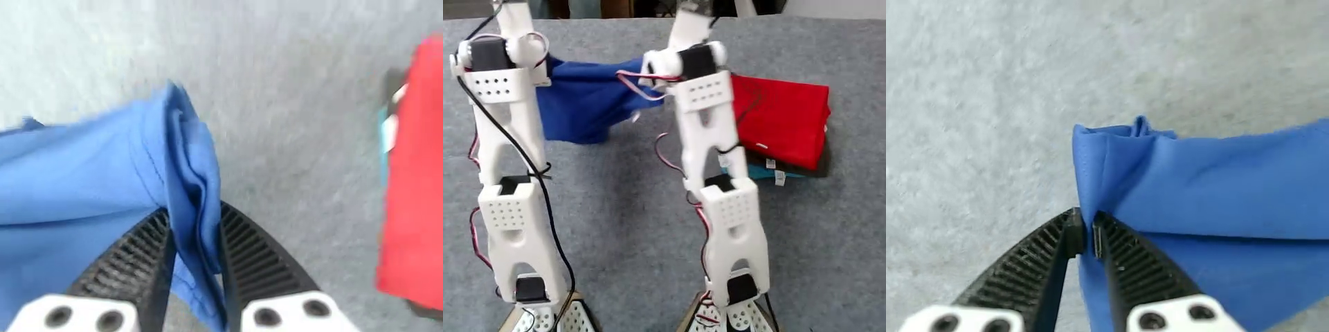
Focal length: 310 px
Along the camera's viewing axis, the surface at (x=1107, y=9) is 299 millimeters out.
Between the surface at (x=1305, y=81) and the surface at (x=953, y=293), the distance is 363 millimeters.
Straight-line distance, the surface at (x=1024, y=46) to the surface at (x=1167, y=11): 138 millimeters.
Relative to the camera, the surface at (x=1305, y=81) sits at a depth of 287 millimeters.
